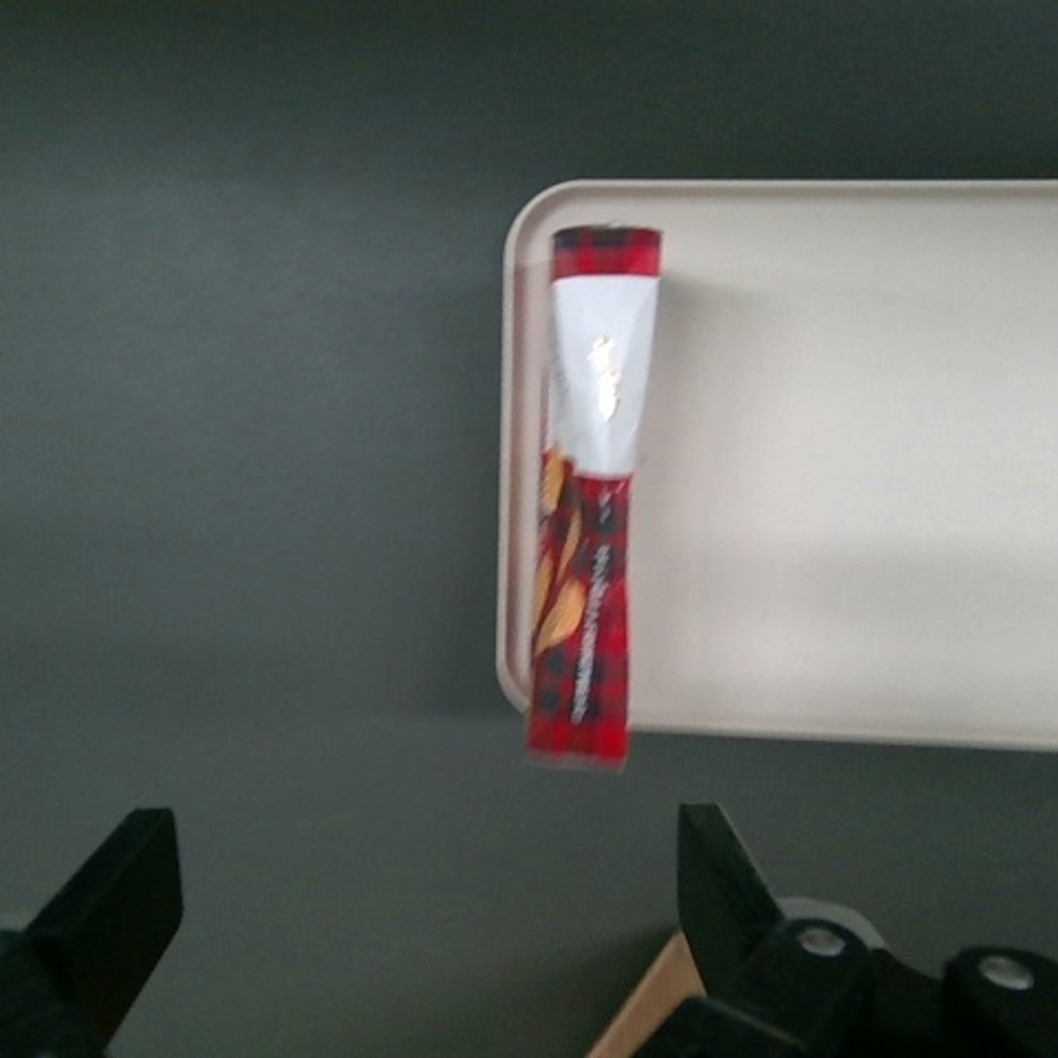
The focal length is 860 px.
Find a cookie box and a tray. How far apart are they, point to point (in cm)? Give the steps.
Cookie box: at (589, 552), depth ≈ 32.4 cm
Tray: at (918, 486), depth ≈ 40.6 cm
Difference across the image ≈ 17.0 cm
Depth difference = 40.6 - 32.4 = 8.2 cm
Total distance = √(difference across the image² + depth difference²) = √(17.0² + 8.2²) = 18.9 cm
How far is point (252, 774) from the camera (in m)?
0.475
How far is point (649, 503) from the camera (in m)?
0.422
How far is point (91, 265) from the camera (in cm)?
43.3
